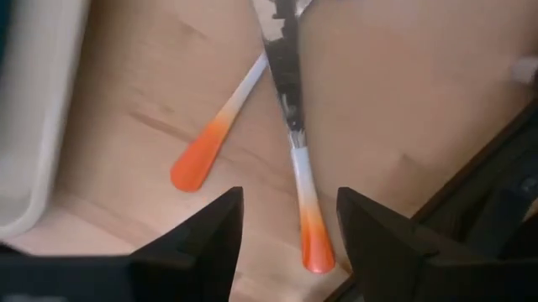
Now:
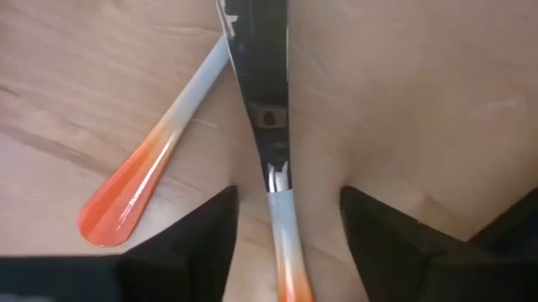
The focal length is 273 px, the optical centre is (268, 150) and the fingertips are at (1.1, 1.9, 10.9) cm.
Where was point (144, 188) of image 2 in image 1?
[212, 149]
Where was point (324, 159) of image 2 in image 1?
[330, 133]
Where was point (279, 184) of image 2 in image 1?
[298, 142]
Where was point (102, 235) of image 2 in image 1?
[183, 183]
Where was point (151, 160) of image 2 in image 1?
[218, 131]
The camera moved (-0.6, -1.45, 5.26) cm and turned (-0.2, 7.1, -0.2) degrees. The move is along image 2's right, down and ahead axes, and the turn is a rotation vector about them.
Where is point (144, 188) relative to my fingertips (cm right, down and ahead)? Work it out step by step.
In image 1: (212, 149)
Lens distortion: small
With the camera's turn undone = (212, 149) rotated by (0.2, -7.1, 0.2) degrees = (176, 148)
Parallax in y = 148 − 188 = -40 px
Pixels from centre = 148 − 150 = -2 px
Depth = (focal length × move down − pixels from centre × move ahead) ÷ parallax = (273 × (-1.45) − (-2) × 5.26) ÷ (-40) = (-395.85 − (-10.52)) ÷ (-40) = -385.33 ÷ (-40) = 9.6 cm
Right of the camera = (x − centre x) × depth ÷ focal length = (144 − 268) × 9.6 ÷ 273 = -4.4 cm
Down from the camera = (y − centre y) × depth ÷ focal length = (188 − 150) × 9.6 ÷ 273 = 1.3 cm
From the fingertips = (right, down, depth) − fingertips = (-4.4, 1.3, 9.6) − (1.1, 1.9, 10.9) = (-5.5, -0.6, -1.3) cm
Would the fingertips close on that exact spot? no
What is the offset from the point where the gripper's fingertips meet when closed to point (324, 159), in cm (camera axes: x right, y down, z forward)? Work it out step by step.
In image 1: (330, 133)
Lens distortion: small
With the camera's turn undone = (330, 133) rotated by (0.2, -7.1, 0.2) degrees = (295, 133)
Parallax in x = 295 − 324 = -29 px
Pixels from centre = 295 − 268 = 27 px
Depth = (focal length × move right − pixels from centre × move ahead) ÷ parallax = (273 × (-0.6) − 27 × 5.26) ÷ (-29) = (-163.8 − 142.02) ÷ (-29) = -305.82 ÷ (-29) = 10.5 cm
Right of the camera = (x − centre x) × depth ÷ focal length = (324 − 268) × 10.5 ÷ 273 = 2.2 cm
Down from the camera = (y − centre y) × depth ÷ focal length = (159 − 150) × 10.5 ÷ 273 = 0.3 cm
From the fingertips = (right, down, depth) − fingertips = (2.2, 0.3, 10.5) − (1.1, 1.9, 10.9) = (1.1, -1.6, -0.4) cm
Would the fingertips close on that exact spot? maybe
